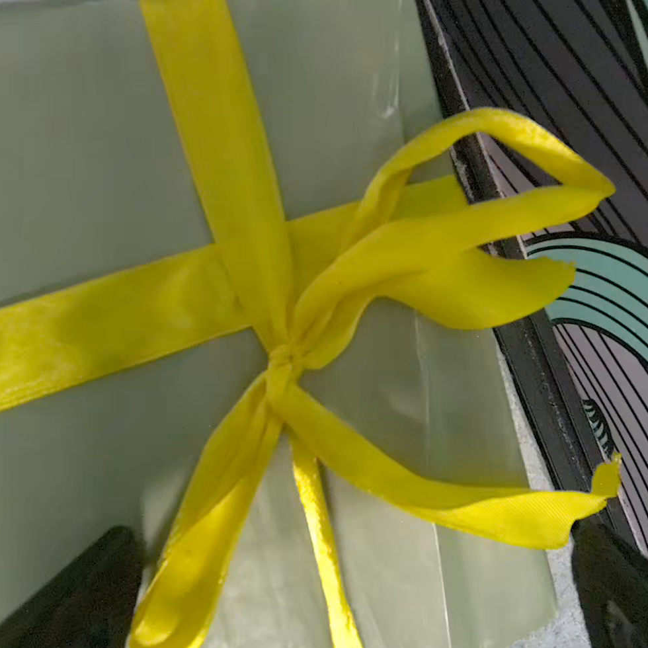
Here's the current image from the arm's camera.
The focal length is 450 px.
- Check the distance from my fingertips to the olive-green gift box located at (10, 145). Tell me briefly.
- That's about 4.2 inches.
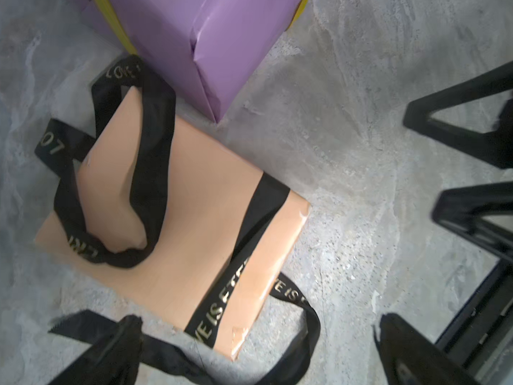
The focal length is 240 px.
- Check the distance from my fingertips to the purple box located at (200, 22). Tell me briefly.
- That's about 5.3 inches.
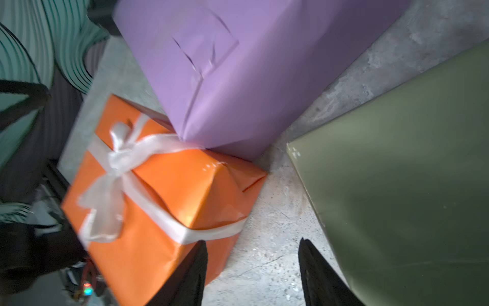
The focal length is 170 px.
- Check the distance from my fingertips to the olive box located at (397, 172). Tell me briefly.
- That's about 4.6 inches.
